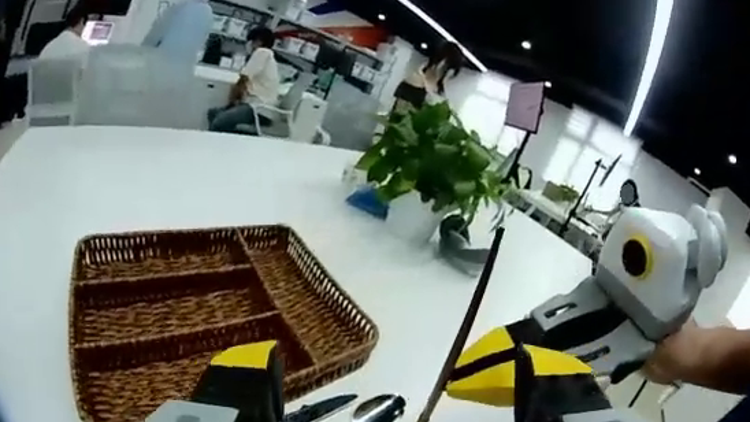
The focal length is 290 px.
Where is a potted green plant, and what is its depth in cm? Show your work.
Pixel: (430, 166)
Edge pixels: (379, 196), (479, 141)
Apparent size = √((479 - 379)² + (196 - 141)²) = 114 px
Physical size ≈ 25.0 cm
Depth = focal length · physical size / apparent size = 290 · 25.0 / 114 = 63.6 cm
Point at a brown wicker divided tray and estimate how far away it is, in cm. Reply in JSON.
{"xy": [162, 300], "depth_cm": 24.5}
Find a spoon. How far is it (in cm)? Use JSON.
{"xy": [378, 413], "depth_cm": 25.0}
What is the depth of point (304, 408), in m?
0.232
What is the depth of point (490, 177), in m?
0.678
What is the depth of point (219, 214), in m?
0.467
